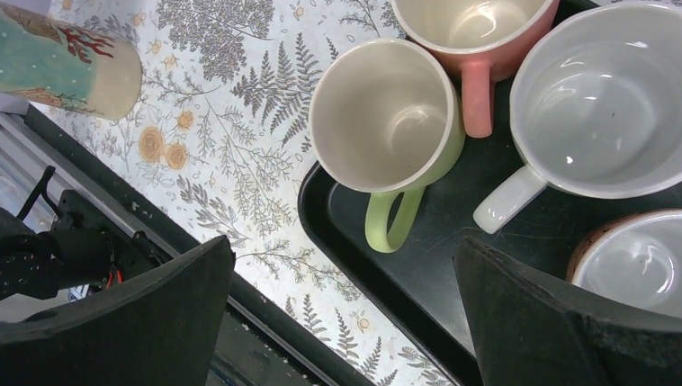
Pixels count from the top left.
the spot at column 86, row 333-to-spot at column 64, row 189 depth gap = 42.3 cm
nearest to cam (the spot at column 550, row 99|the spot at column 442, row 64) = The spot at column 442, row 64
farther one between the spot at column 172, row 328 and the spot at column 329, row 111 = The spot at column 329, row 111
